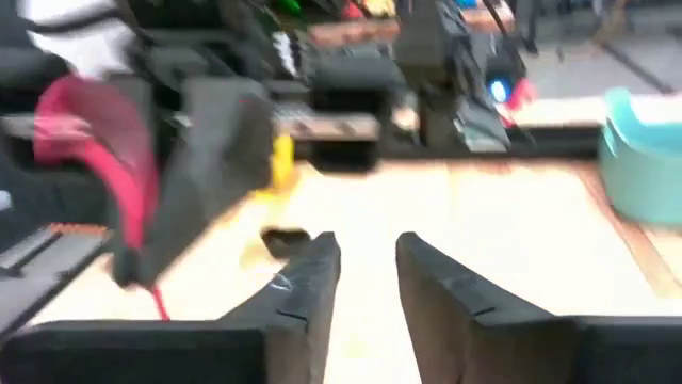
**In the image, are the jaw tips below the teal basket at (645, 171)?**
Yes.

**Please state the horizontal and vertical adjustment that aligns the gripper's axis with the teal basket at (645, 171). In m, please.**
Move the gripper 0.242 m right and 0.030 m down.

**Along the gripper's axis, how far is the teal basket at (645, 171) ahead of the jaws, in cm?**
Roughly 17.5 cm ahead of the tips.

